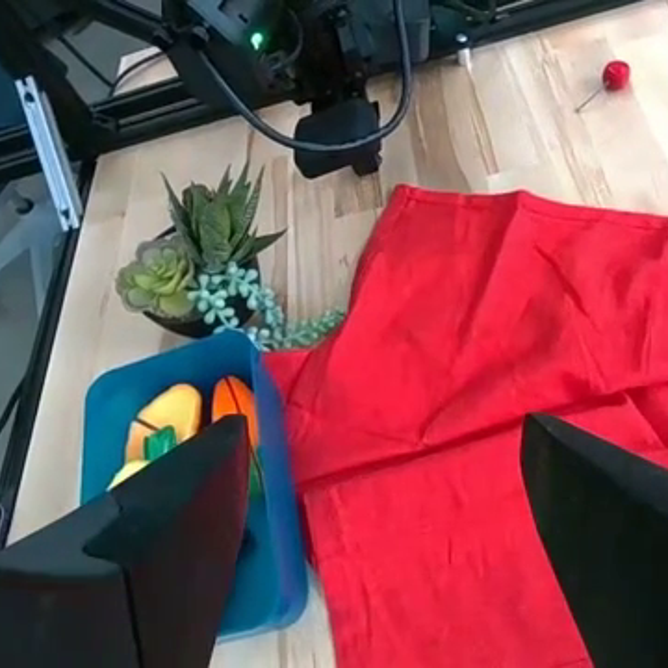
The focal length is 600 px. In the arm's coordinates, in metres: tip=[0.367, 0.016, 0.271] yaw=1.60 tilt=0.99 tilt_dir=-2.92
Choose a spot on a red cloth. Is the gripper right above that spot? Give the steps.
Red cloth: at (607, 318)
Where the gripper would land: (501, 645)
Gap right in the picture ~ 0.100 m
Gap up in the picture ~ 0.192 m
Picture right, in the arm's axes = (cos(yaw), sin(yaw)) = (cos(1.60), sin(1.60)) = (-0.029, 1.000)
Picture up, in the arm's axes = (-sin(yaw), cos(yaw)) = (-1.000, -0.029)
Move = gap right * picture right + gap up * picture up = 0.100 * (-0.029, 1.000) + 0.192 * (-1.000, -0.029) = (-0.195, 0.094) m
Goal = tip + move = (0.367, 0.016) + (-0.195, 0.094) = (0.172, 0.110) m
Length of the move = sqrt((-0.195)**2 + 0.094**2) = 0.216 m
Lined up (within 0.02 m)? 0.216 >= 0.02, so no
